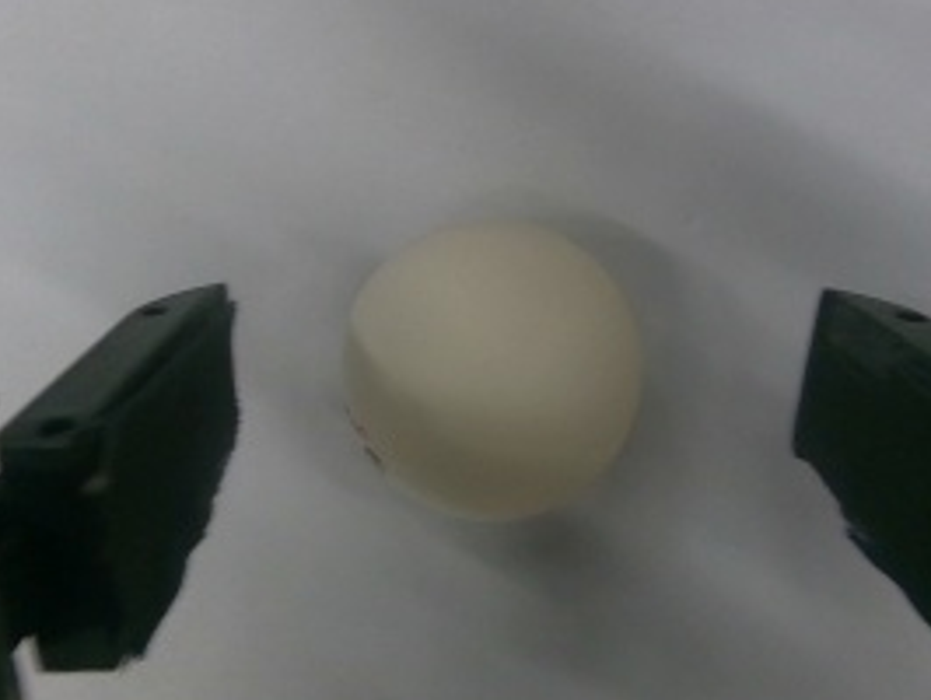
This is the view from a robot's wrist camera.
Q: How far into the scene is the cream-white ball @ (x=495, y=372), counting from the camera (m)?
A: Roughly 0.089 metres.
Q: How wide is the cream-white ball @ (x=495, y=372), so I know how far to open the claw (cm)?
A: 3.8 centimetres, roughly.
